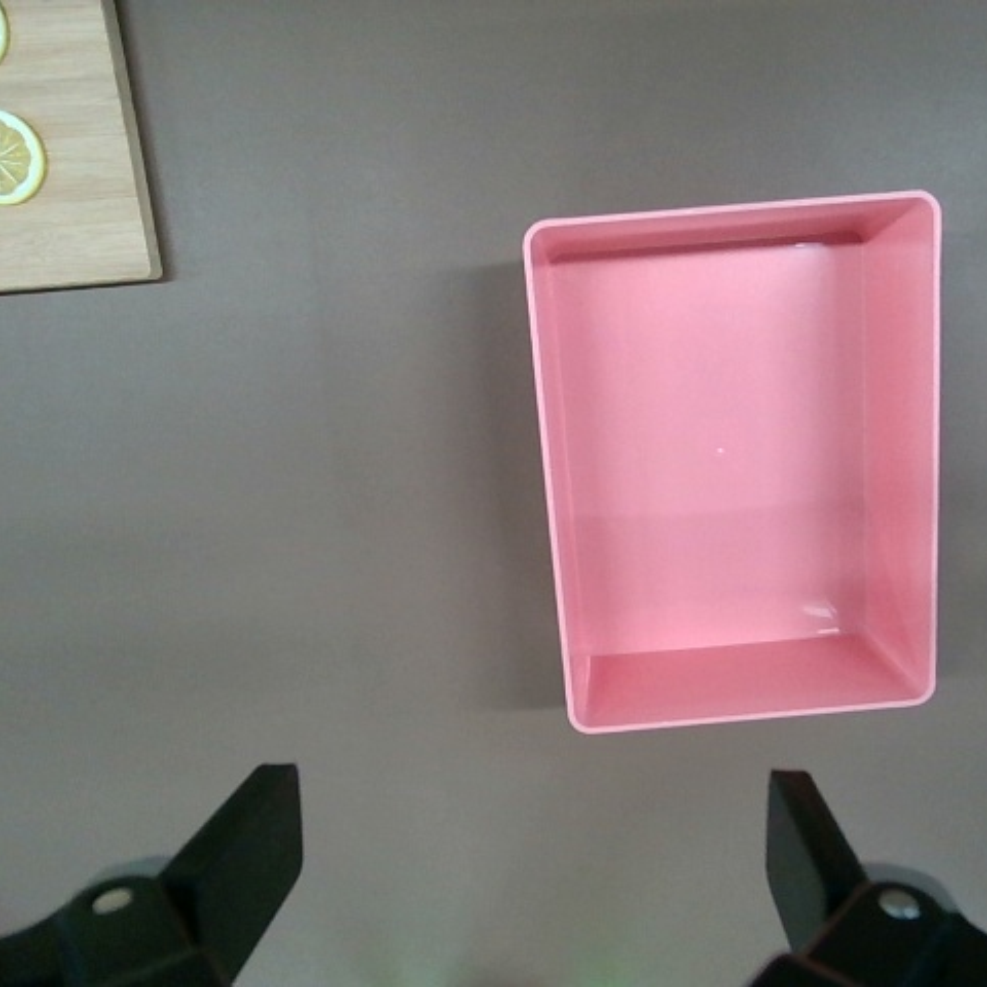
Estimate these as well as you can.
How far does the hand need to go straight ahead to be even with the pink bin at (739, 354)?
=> 0.416 m
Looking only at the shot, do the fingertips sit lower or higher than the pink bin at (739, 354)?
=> lower
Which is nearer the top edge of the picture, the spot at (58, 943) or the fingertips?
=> the fingertips
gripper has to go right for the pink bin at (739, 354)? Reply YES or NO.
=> YES
